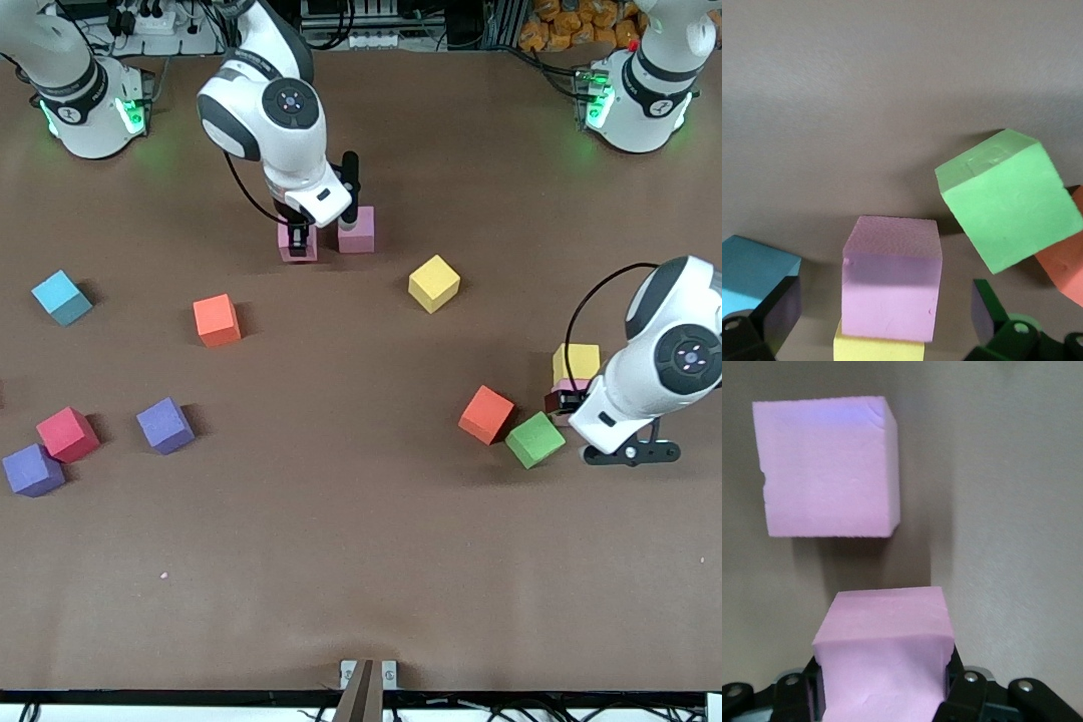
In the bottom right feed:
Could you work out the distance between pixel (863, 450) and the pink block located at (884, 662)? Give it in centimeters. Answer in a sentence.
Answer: The segment joining pixel (863, 450) and the pink block located at (884, 662) has a length of 9.6 centimeters.
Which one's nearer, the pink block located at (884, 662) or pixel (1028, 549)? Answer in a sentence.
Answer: In the depth comparison of the pink block located at (884, 662) and pixel (1028, 549), the closer one is the pink block located at (884, 662).
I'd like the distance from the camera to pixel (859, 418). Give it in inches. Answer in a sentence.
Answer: Pixel (859, 418) appears at a camera distance of 5.1 inches.
